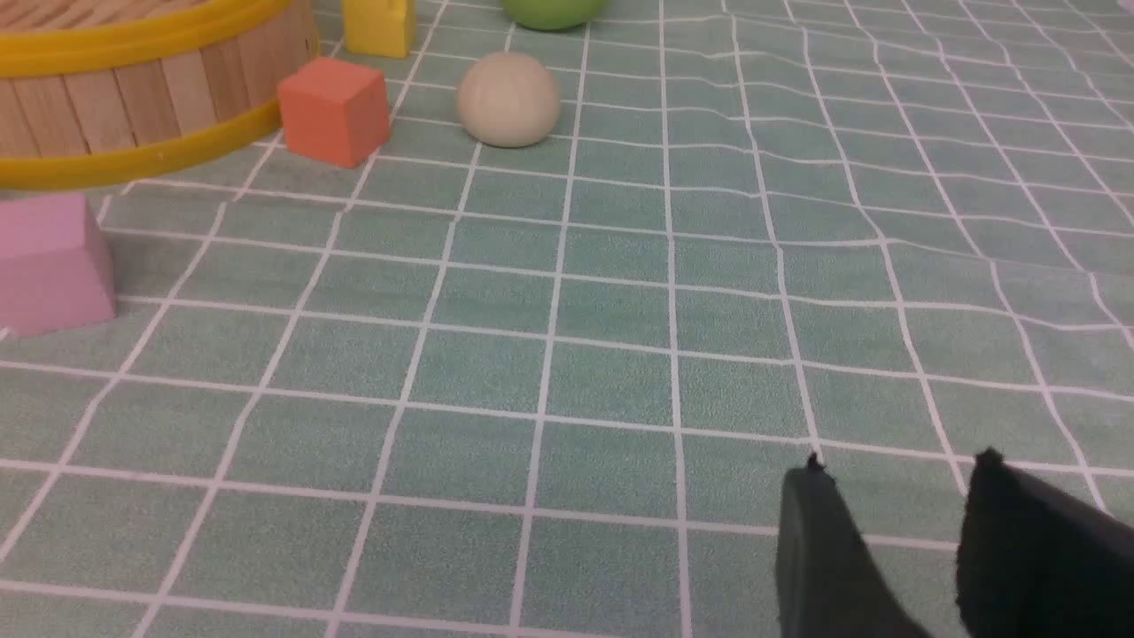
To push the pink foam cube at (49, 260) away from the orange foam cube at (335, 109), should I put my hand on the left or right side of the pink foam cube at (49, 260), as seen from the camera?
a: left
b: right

b

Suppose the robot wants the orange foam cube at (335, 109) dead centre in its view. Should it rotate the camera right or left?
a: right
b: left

b

